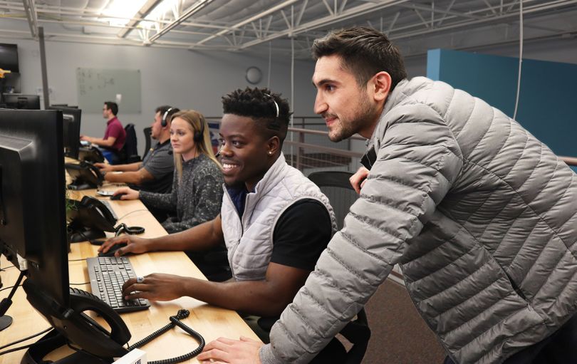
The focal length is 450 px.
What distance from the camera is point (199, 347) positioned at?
106 centimetres

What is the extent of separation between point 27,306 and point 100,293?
0.21m

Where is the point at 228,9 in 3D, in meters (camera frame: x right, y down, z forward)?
(-1.04, -2.99, 7.88)

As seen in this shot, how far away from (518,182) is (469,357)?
0.44 meters

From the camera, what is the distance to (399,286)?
3256 mm

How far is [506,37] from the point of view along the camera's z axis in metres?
8.47

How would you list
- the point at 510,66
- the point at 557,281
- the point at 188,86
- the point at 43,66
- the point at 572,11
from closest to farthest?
1. the point at 557,281
2. the point at 43,66
3. the point at 510,66
4. the point at 572,11
5. the point at 188,86

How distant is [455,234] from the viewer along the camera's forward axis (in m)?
0.99

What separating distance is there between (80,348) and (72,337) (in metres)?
0.06

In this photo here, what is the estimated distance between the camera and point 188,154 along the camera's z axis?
273cm

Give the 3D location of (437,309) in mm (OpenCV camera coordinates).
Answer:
(355, 305, 1086)

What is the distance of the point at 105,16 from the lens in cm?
691

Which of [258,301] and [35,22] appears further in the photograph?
[35,22]

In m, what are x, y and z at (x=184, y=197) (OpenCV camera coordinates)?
(-0.60, 0.09, 2.62)

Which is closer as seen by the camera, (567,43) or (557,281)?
(557,281)

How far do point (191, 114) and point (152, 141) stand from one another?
418 centimetres

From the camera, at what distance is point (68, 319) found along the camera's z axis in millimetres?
900

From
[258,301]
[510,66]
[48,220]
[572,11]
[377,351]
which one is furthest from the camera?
[572,11]

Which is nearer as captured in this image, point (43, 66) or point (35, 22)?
point (43, 66)

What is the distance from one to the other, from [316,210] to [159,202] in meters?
1.85

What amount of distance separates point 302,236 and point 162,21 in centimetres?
668

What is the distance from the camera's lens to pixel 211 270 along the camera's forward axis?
80.3 inches

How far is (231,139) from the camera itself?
1509 mm
